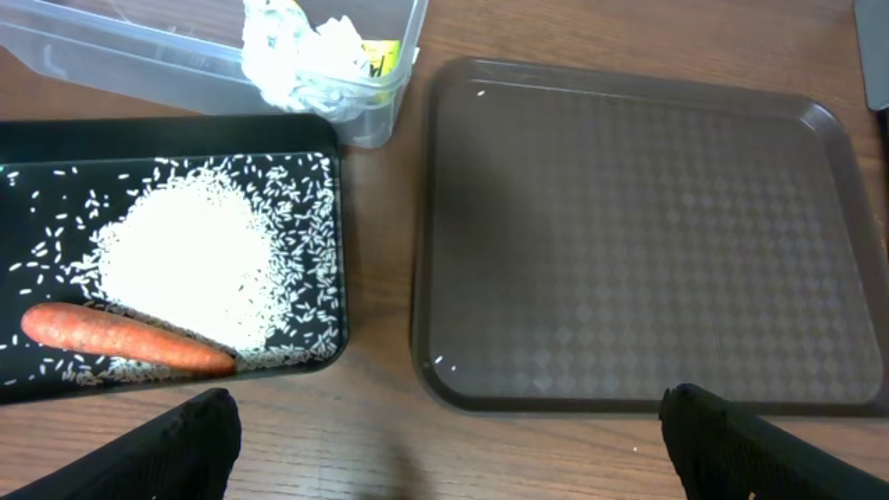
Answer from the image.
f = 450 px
- the black tray seen at x=649, y=252 lateral offset from jaws: 0.17 m right
- the orange carrot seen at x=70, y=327 lateral side vs the fingertips: left
